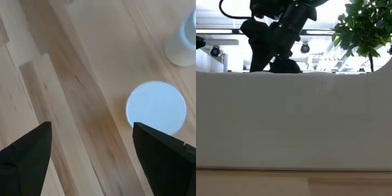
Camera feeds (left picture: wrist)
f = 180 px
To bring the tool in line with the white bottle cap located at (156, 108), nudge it right.
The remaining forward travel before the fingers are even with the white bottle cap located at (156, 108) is 2.5 cm.
